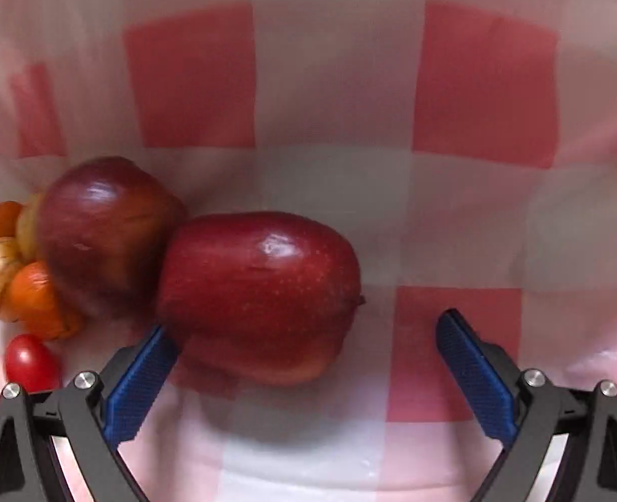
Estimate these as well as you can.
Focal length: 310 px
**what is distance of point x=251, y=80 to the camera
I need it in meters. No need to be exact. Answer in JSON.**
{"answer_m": 0.09}

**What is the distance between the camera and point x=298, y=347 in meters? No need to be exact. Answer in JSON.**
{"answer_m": 0.08}

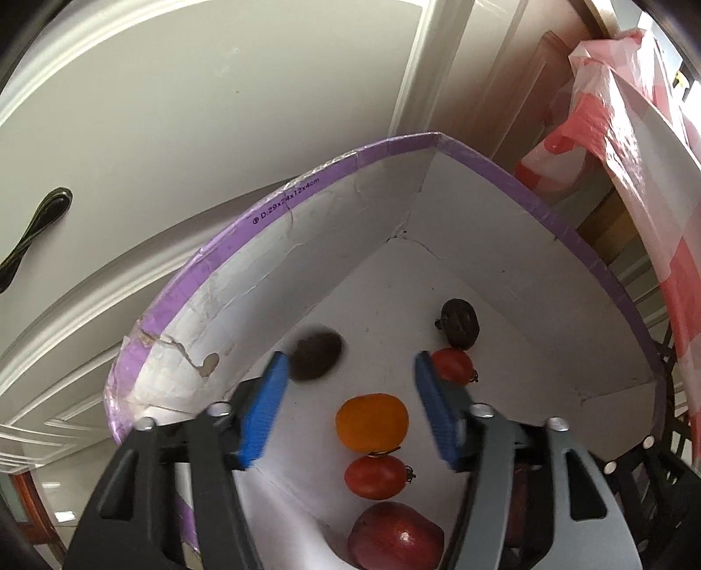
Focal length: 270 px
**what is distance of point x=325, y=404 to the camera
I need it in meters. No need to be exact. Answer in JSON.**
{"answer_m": 0.18}

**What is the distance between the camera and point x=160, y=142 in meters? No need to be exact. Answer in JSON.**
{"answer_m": 0.09}

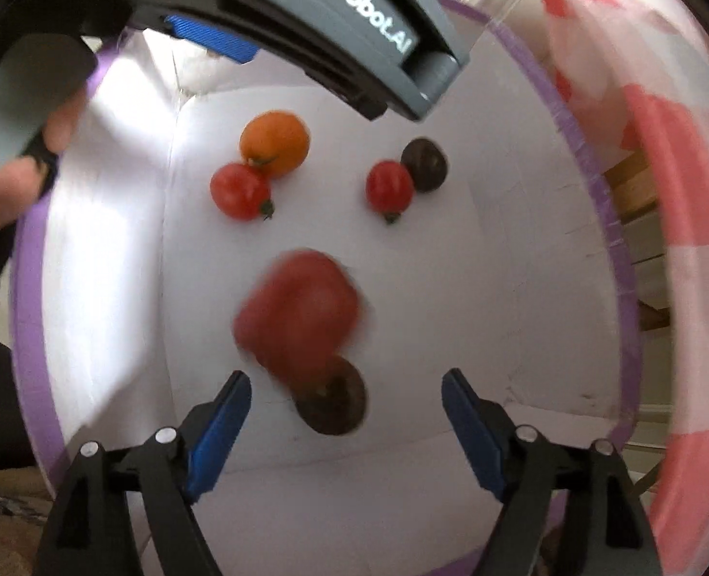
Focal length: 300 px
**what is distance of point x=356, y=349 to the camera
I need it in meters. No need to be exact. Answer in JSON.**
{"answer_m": 0.18}

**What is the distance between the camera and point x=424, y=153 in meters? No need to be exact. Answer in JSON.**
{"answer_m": 0.19}

